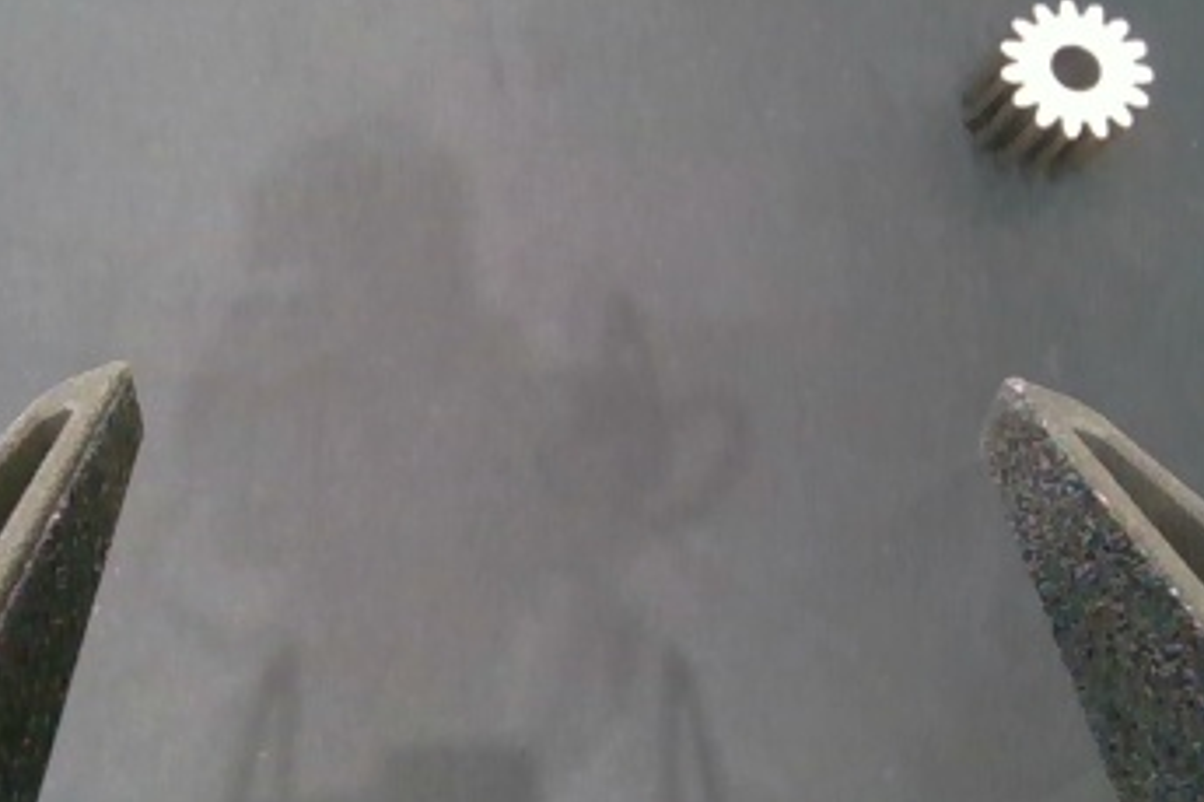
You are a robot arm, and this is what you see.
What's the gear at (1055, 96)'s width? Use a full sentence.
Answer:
The gear at (1055, 96) is roughly 4.0cm across.
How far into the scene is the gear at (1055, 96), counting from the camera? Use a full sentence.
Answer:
In camera coordinates, the gear at (1055, 96) has a depth of 31.5cm.
